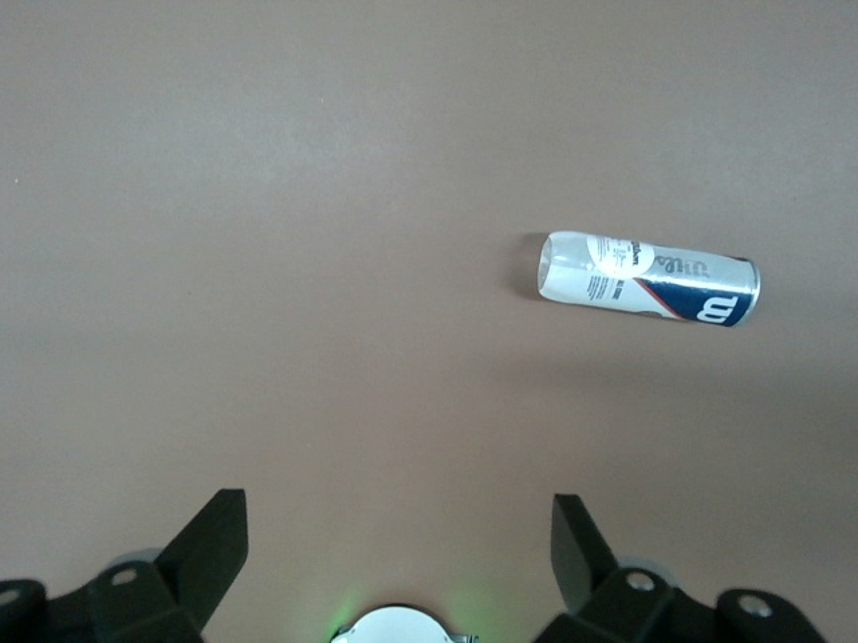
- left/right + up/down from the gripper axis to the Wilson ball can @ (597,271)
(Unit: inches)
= right by 6.8; up by 3.4
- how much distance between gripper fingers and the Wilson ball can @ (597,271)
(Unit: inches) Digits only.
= 16.3
